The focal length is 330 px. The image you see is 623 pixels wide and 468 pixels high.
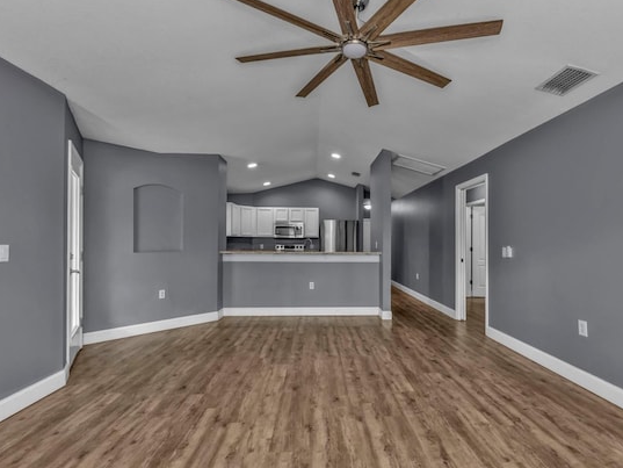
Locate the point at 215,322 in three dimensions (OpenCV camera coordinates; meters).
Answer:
(-1.41, 1.30, 4.92)

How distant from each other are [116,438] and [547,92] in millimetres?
3988

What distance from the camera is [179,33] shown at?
234 cm

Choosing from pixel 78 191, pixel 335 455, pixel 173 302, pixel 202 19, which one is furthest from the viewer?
pixel 173 302

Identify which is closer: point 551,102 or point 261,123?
point 551,102

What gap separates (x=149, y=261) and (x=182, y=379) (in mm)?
2106

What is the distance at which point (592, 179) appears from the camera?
254 centimetres

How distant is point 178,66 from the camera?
2.75 metres

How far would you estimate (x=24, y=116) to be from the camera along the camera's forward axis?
2574mm

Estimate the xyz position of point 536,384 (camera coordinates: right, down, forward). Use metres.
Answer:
(1.89, 1.26, 2.65)

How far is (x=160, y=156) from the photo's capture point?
4676 mm

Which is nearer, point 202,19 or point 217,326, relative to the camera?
point 202,19

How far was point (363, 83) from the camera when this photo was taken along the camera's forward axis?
2421mm

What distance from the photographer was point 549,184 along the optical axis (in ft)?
9.87

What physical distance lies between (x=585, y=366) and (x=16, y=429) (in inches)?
164

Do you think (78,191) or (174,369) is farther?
(78,191)

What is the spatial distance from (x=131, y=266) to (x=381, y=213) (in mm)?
3645

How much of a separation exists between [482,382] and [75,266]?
168 inches

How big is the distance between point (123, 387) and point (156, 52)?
268 centimetres

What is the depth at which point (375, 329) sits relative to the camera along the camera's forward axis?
448cm

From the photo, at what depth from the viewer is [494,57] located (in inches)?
93.2

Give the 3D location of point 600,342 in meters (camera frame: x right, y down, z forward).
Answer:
(2.28, 0.85, 2.46)

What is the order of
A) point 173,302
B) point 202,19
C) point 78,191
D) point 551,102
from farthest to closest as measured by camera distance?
1. point 173,302
2. point 78,191
3. point 551,102
4. point 202,19
